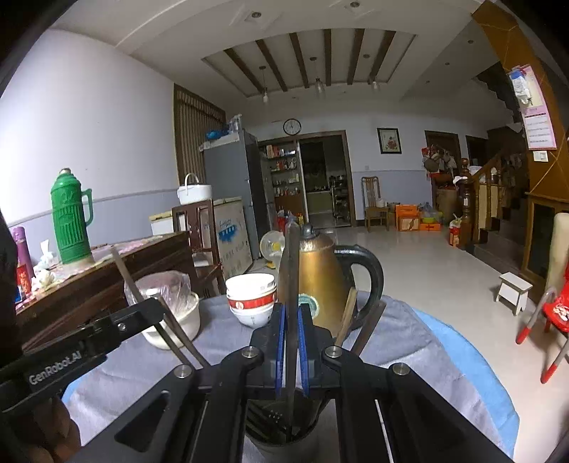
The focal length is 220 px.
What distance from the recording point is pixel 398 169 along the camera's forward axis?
3.91m

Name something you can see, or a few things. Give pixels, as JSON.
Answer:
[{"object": "dark wooden cabinet", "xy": [92, 281]}, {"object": "green thermos", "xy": [69, 217]}]

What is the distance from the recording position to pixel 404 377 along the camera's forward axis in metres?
0.06

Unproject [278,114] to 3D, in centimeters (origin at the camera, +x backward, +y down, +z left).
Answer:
(-394.4, -286.5, 18.5)

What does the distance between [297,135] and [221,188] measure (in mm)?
2307

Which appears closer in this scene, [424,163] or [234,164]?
[234,164]

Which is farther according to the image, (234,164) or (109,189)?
(234,164)

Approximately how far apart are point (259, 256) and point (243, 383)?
9.754ft

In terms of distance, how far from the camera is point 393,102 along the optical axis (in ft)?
11.27

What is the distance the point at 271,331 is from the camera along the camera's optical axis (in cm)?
9.6

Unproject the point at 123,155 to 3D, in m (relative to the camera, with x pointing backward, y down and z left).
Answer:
(-1.366, -0.826, 1.425)

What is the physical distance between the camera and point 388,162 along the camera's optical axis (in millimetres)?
3910

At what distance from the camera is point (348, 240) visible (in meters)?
3.41

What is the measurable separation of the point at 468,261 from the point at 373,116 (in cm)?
341.0

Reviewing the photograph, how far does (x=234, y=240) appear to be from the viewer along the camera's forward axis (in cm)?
225.4

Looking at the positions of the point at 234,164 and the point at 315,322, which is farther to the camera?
the point at 234,164

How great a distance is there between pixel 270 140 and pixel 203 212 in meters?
3.34

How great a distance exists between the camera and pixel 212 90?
2.56 metres
